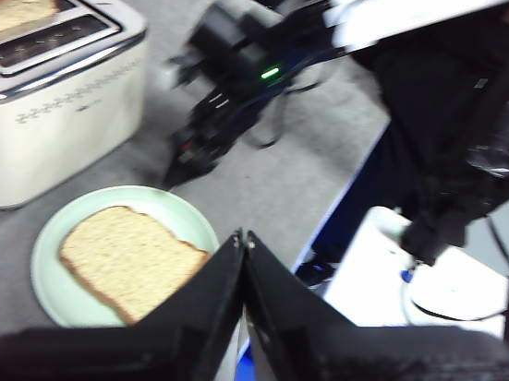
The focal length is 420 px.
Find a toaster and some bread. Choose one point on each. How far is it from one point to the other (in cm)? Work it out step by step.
Toaster: at (40, 101), depth: about 41.0 cm
Bread: at (120, 252), depth: about 47.3 cm
Gap across the image: about 17.1 cm
Depth gap = 47.3 - 41.0 = 6.3 cm
Distance = sqrt(gap across the image^2 + depth gap^2) = sqrt(17.1^2 + 6.3^2) = 18.2 cm
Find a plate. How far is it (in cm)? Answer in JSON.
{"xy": [68, 304], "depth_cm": 43.9}
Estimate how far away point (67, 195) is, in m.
0.533
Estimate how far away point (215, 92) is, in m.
0.441
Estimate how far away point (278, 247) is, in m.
0.556
